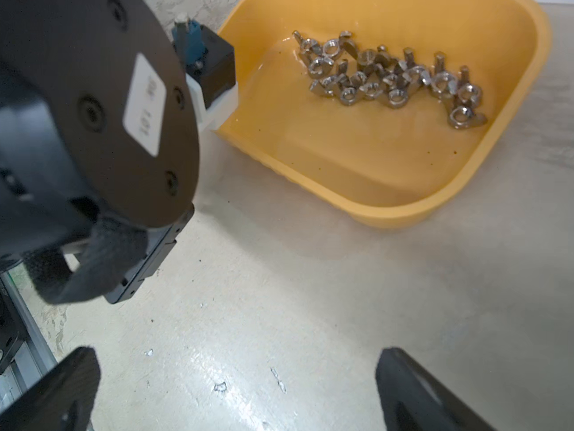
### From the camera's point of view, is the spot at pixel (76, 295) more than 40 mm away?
Yes

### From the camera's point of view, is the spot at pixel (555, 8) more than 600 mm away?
No

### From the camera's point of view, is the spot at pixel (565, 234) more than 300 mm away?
No

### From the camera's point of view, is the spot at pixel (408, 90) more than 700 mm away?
No

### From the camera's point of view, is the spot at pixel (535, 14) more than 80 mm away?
Yes

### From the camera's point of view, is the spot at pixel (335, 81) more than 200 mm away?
Yes

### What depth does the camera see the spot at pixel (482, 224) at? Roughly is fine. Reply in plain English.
Relative to the camera, the spot at pixel (482, 224) sits at a depth of 229 mm.

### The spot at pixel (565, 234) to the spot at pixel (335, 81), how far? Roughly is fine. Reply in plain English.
The 3D distance between the spot at pixel (565, 234) and the spot at pixel (335, 81) comes to 192 mm.

